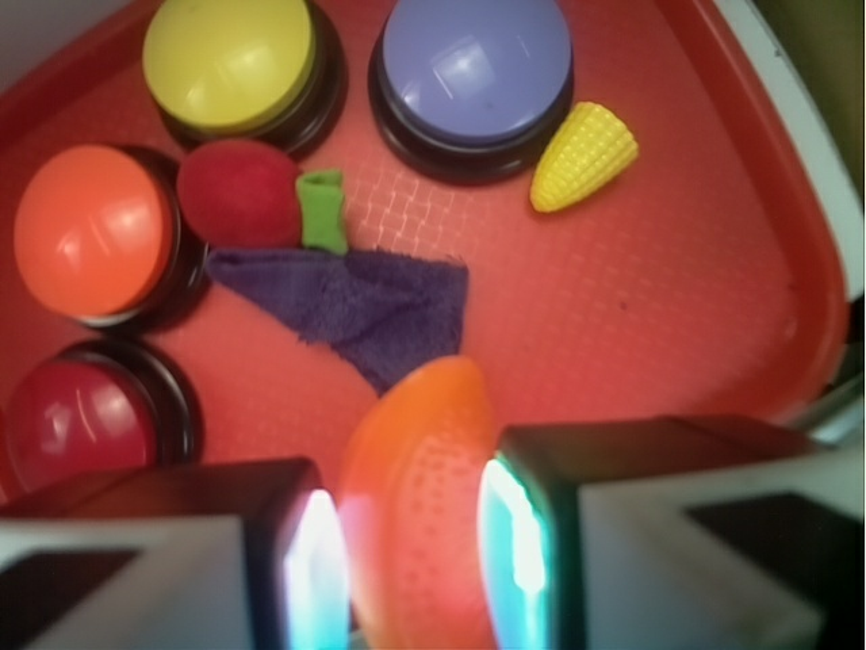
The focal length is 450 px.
Prompt: How long is the yellow ridged corn-shaped toy in actual size? [cm]
Response: Roughly 4.4 centimeters.

Prompt: The red plastic tray vs the purple knitted cloth, which is nearer the lens?
Response: The purple knitted cloth.

Prompt: What would you say the width of the yellow ridged corn-shaped toy is? [cm]
Response: Roughly 2.7 centimeters.

